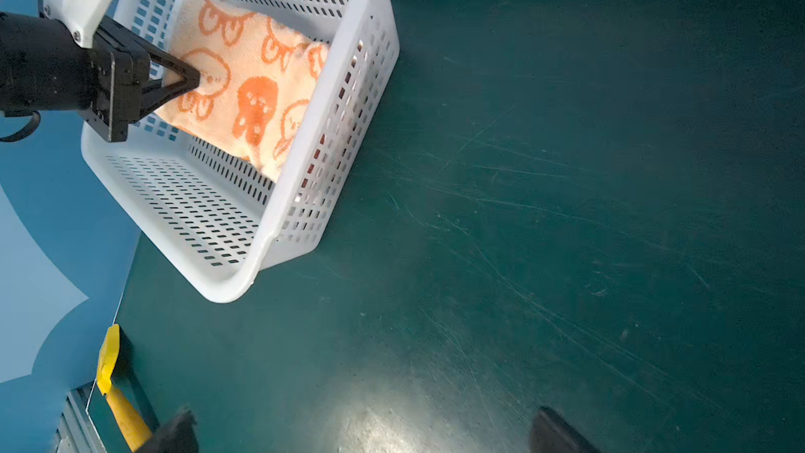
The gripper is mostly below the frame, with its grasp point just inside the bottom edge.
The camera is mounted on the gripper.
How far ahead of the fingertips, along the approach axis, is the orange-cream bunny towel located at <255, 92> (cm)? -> 27.3 cm
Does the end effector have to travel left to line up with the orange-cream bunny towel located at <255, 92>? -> yes
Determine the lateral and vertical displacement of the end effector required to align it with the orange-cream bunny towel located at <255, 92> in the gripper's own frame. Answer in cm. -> left 8.5 cm; up 6.1 cm
